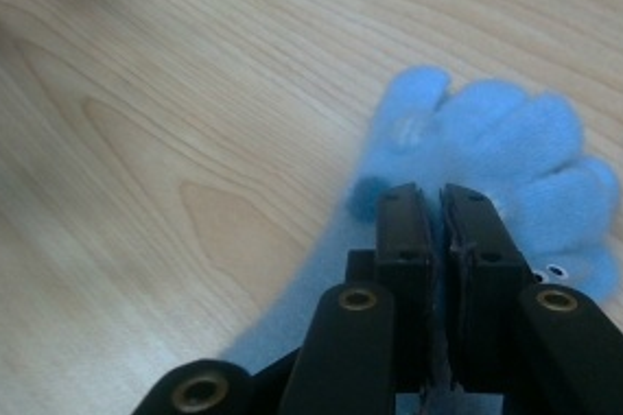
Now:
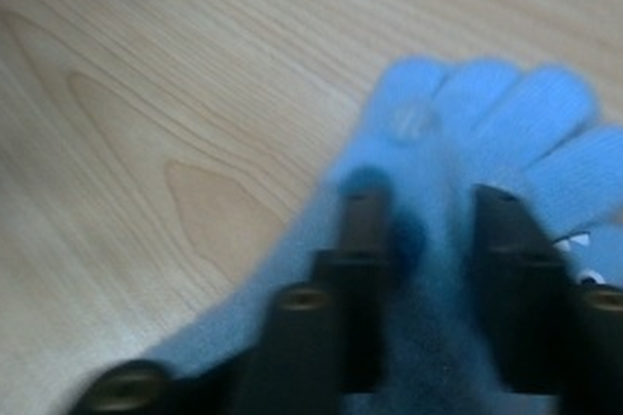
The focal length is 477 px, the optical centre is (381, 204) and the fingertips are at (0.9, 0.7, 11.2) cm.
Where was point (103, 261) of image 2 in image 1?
[129, 275]
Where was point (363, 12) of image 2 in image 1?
[356, 37]
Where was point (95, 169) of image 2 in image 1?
[115, 190]
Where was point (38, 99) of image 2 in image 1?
[56, 125]
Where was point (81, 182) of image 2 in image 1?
[104, 203]
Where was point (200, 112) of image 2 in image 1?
[209, 135]
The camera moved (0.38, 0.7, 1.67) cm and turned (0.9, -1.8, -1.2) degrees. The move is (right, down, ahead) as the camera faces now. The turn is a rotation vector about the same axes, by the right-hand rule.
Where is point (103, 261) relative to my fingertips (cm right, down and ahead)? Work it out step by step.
In image 1: (129, 275)
Lens distortion: small
With the camera's turn undone = (129, 275) rotated by (-0.9, 1.8, 1.2) degrees = (146, 276)
Shift in x = 146 − 103 = 43 px
Pixels from centre = 146 − 381 = -235 px
Depth = (focal length × move right − pixels from centre × move ahead) ÷ shift = (477 × 0.38 − (-235) × 1.67) ÷ 43 = (181.26 − (-392.45)) ÷ 43 = 573.71 ÷ 43 = 13.3 cm
Right of the camera = (x − centre x) × depth ÷ focal length = (103 − 381) × 13.3 ÷ 477 = -7.8 cm
Down from the camera = (y − centre y) × depth ÷ focal length = (261 − 204) × 13.3 ÷ 477 = 1.6 cm
From the fingertips = (right, down, depth) − fingertips = (-7.8, 1.6, 13.3) − (0.9, 0.7, 11.2) = (-8.7, 0.9, 2.1) cm
Between the fingers? no
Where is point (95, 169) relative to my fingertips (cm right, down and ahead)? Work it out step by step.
In image 1: (115, 190)
Lens distortion: small
With the camera's turn undone = (115, 190) rotated by (-0.9, 1.8, 1.2) degrees = (135, 192)
Shift in x = 135 − 95 = 40 px
Pixels from centre = 135 − 381 = -246 px
Depth = (focal length × move right − pixels from centre × move ahead) ÷ shift = (477 × 0.38 − (-246) × 1.67) ÷ 40 = (181.26 − (-410.82)) ÷ 40 = 592.08 ÷ 40 = 14.8 cm
Right of the camera = (x − centre x) × depth ÷ focal length = (95 − 381) × 14.8 ÷ 477 = -8.9 cm
Down from the camera = (y − centre y) × depth ÷ focal length = (169 − 204) × 14.8 ÷ 477 = -1.1 cm
From the fingertips = (right, down, depth) − fingertips = (-8.9, -1.1, 14.8) − (0.9, 0.7, 11.2) = (-9.8, -1.8, 3.6) cm
Between the fingers? no
